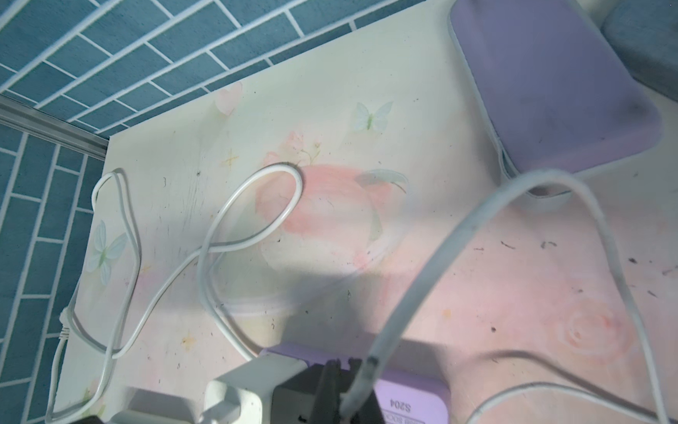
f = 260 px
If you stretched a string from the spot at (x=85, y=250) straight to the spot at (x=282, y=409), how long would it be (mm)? Roughly 573mm.
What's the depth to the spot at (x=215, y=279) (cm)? 31.5cm.
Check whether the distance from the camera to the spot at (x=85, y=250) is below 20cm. no
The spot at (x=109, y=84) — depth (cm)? 40.7cm from the camera.
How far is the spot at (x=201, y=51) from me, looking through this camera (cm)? 36.0cm, roughly.
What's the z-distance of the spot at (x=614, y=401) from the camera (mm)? 154mm or so.
